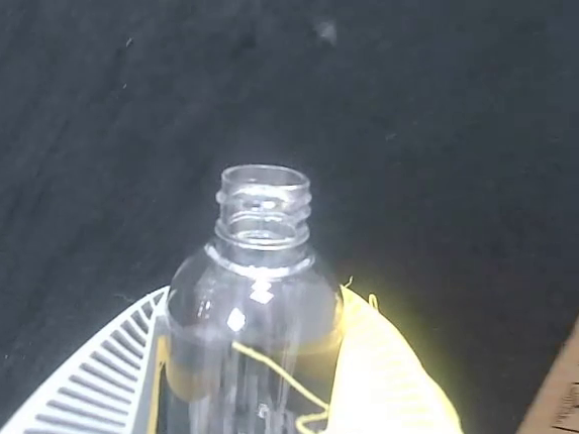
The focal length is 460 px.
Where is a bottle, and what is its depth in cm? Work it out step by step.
Position in the image: (257, 288)
Edge pixels: (168, 324), (338, 324)
Apparent span = 338 − 168 = 170 px
Physical span ≈ 4.0 cm
Distance from the camera = focal length × physical span ÷ apparent span = 460 × 4.0 ÷ 170 = 10.8 cm
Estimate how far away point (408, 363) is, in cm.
10.0
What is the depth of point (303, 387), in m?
0.101
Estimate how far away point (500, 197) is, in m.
0.220
